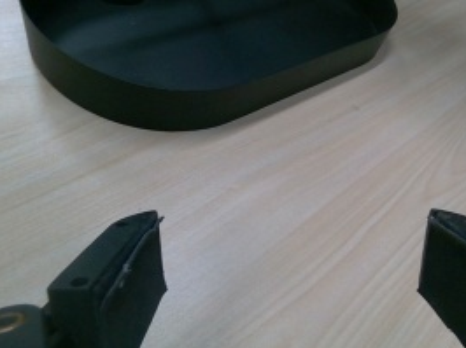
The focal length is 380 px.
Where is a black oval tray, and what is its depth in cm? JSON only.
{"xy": [174, 100], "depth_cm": 19.4}
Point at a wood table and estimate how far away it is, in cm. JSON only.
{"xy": [305, 201], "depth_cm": 21.2}
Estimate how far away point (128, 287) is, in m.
0.08
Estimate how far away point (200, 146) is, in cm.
21.3
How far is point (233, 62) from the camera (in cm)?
26.2
